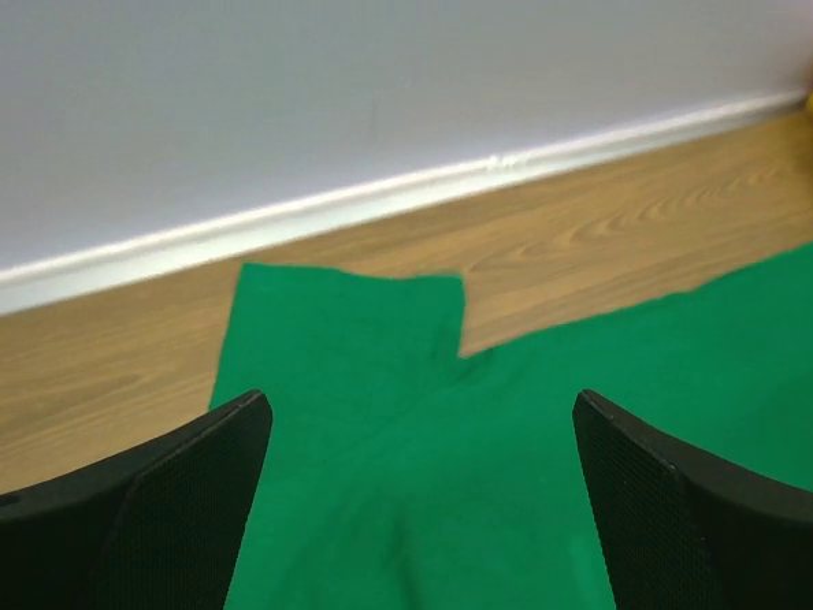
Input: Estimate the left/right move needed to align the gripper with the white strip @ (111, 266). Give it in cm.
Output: left 23
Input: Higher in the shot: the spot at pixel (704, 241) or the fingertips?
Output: the spot at pixel (704, 241)
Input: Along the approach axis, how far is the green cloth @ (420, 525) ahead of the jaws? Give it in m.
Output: 0.05
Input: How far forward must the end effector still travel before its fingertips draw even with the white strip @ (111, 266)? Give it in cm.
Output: 20
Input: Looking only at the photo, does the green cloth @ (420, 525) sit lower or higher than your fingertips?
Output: lower
